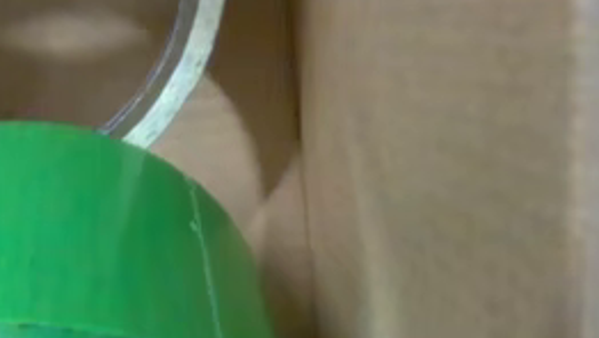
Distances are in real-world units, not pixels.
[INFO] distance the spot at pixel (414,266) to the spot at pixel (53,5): 8.8 cm
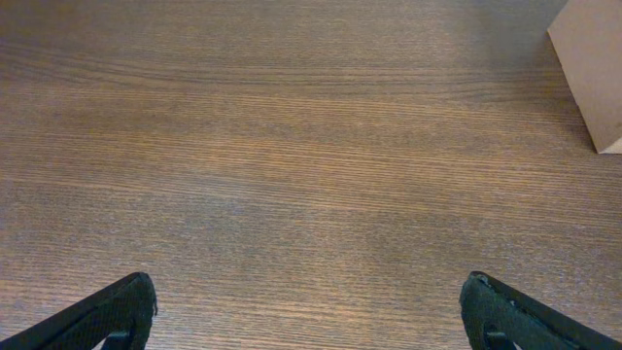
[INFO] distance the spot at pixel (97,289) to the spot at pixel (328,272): 14.7 cm
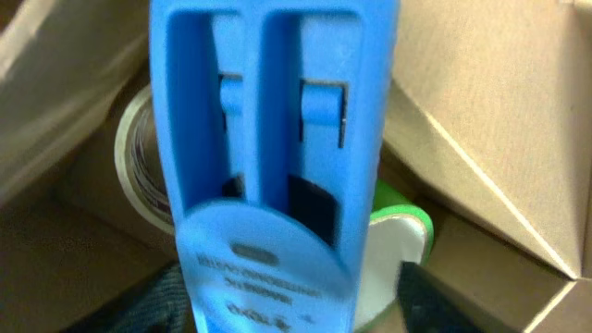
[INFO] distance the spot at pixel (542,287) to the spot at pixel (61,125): 20.2 cm
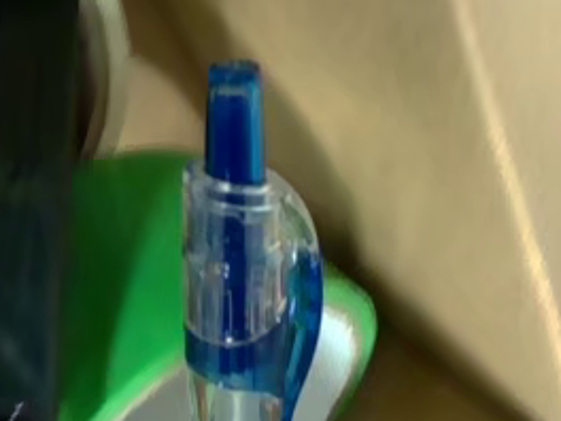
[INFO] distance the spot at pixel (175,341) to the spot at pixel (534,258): 6.0 cm
